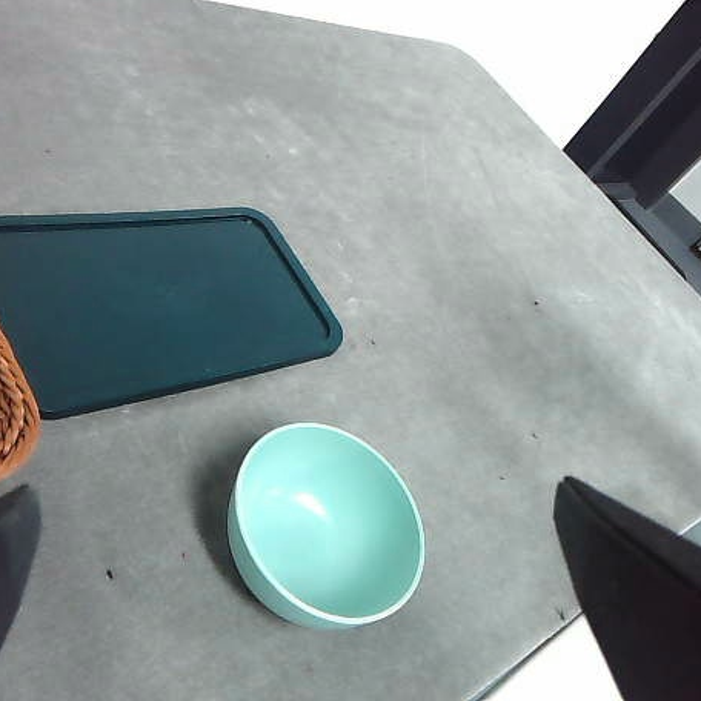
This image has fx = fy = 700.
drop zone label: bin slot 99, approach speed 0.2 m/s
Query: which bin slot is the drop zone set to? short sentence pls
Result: The drop zone is set to bin slot 99.
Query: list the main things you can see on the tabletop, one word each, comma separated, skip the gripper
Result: Bowl, tray, basket
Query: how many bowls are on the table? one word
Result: One
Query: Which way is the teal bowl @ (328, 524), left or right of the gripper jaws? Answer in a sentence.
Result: Relative to the gripper, the teal bowl @ (328, 524) is on the right.
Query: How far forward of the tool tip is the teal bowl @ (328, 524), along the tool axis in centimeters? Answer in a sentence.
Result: The axial distance from the jaws to the teal bowl @ (328, 524) is 26.9 centimetres.
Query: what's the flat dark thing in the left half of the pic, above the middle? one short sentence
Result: It's a dark teal rectangular tray with rounded corners.
